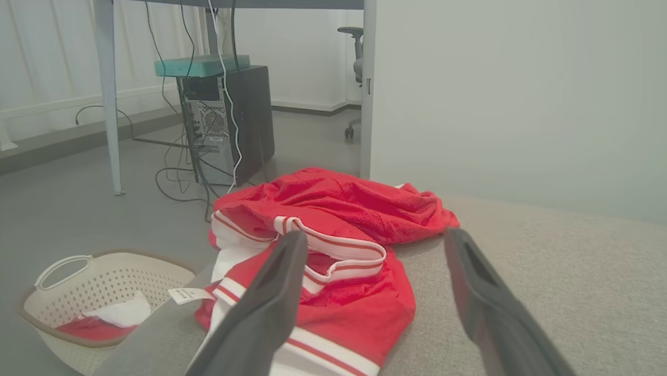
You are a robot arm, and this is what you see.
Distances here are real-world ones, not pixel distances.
The spot at column 235, row 155 and the spot at column 580, row 269 sit about 1320 millimeters from each other.
The spot at column 235, row 155 sits 1459 millimeters from the camera.
The straight-line distance between the spot at column 4, row 312 and the spot at column 651, row 176 is 1564 millimeters.
Checking the spot at column 155, row 263 against the spot at column 278, row 26, the one with less depth is the spot at column 155, row 263.
As far as I can tell, the spot at column 4, row 312 is 941 millimeters from the camera.
